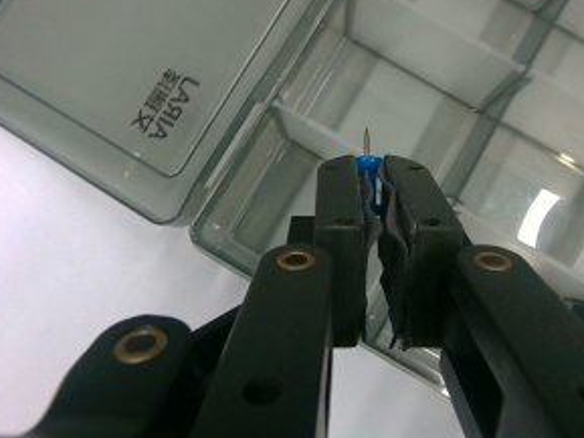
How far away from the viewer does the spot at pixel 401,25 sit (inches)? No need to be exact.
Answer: About 6 in.
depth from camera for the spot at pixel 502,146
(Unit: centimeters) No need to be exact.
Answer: About 17 cm.
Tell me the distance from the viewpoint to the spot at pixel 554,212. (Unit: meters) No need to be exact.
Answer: About 0.16 m.
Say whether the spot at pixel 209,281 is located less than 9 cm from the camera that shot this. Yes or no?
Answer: No.
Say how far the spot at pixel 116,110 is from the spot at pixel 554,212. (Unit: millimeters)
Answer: About 172 mm.
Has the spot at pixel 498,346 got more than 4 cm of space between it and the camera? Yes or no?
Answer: Yes.
